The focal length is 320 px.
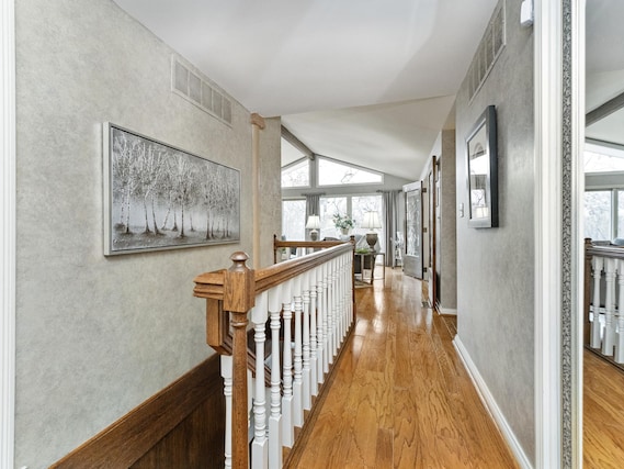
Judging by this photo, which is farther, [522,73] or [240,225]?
[240,225]

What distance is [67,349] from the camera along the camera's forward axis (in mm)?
1385

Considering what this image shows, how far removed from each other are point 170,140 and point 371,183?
7.41 meters

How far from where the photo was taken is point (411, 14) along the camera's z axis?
1728mm

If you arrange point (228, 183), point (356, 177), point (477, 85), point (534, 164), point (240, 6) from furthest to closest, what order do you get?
1. point (356, 177)
2. point (228, 183)
3. point (477, 85)
4. point (240, 6)
5. point (534, 164)

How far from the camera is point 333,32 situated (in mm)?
1875

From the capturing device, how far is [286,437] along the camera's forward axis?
139 cm

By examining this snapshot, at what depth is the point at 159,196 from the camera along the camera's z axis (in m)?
1.91

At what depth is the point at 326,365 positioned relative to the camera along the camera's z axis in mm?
2048

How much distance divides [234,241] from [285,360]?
5.39ft

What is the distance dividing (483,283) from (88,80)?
2.42 m

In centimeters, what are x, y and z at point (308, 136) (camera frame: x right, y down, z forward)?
(-8, -209, 679)

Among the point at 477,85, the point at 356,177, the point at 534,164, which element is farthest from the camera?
the point at 356,177

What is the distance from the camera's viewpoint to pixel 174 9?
168 centimetres

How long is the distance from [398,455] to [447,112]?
326 centimetres

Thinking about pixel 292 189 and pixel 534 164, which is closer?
pixel 534 164

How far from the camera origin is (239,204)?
295 cm

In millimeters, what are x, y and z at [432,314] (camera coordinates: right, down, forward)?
(1436, 959, 3875)

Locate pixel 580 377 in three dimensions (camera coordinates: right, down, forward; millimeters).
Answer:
(827, 441, 1022)

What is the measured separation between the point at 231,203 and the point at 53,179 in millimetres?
1525

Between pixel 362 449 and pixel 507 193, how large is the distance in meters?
1.39

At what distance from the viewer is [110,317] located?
1610 mm

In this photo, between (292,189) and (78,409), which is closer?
(78,409)
